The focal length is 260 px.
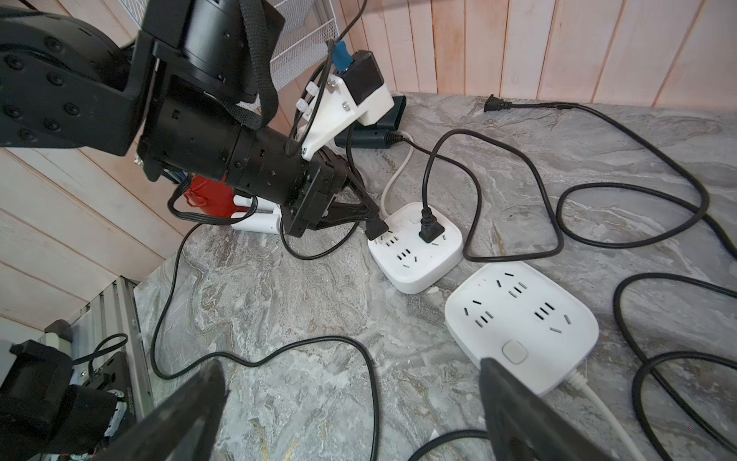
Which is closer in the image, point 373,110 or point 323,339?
point 373,110

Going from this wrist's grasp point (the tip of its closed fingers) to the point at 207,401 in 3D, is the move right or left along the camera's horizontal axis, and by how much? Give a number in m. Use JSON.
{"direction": "left", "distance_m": 0.044}

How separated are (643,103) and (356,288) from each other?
491 millimetres

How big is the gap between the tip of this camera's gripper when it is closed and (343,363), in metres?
0.213

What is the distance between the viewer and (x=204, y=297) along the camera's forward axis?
1.419 feet

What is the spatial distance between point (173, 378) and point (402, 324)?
0.324 meters

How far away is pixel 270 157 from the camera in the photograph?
203 mm

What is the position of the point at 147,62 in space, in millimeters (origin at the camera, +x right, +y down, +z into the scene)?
(-118, -88, 147)

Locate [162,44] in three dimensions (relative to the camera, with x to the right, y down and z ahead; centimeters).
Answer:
(-11.3, -10.1, 15.2)

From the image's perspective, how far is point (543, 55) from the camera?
0.432 metres

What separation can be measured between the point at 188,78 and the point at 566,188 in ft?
1.333

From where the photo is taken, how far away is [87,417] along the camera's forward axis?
0.292m

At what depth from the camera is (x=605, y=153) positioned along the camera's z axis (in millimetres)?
331

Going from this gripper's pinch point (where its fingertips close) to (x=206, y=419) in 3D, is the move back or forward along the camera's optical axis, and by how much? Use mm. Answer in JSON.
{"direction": "back", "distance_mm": 17}

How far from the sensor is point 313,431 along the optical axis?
0.845ft

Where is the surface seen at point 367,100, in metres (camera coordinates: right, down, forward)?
(0.012, -0.102, 0.223)

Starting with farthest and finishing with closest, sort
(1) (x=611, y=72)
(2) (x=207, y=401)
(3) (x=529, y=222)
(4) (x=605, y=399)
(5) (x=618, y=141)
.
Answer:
(1) (x=611, y=72), (5) (x=618, y=141), (3) (x=529, y=222), (4) (x=605, y=399), (2) (x=207, y=401)

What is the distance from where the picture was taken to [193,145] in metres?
0.181

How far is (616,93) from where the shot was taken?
393 mm

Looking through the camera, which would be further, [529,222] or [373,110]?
[529,222]

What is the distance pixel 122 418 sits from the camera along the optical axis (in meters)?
0.326

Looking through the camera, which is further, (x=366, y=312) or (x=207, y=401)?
(x=366, y=312)

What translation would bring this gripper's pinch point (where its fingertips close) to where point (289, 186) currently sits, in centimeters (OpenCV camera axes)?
(-5.6, -8.4, 12.6)

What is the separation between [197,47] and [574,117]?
0.490 meters

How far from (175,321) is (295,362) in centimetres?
25.0

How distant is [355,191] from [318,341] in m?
0.175

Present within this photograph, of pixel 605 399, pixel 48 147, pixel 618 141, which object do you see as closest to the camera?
pixel 48 147
